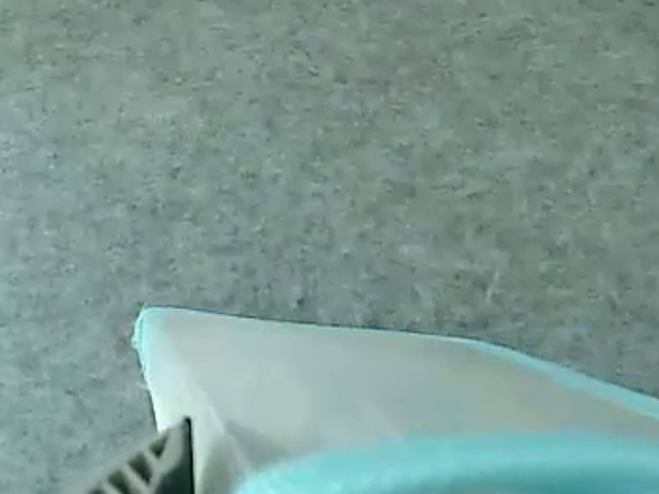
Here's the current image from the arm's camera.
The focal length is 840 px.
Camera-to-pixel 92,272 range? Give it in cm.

31.9 cm

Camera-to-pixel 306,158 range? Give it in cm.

33.9 cm

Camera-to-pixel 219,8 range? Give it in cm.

38.6 cm

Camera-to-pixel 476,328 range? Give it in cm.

29.5 cm

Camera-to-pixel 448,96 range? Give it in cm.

34.9 cm

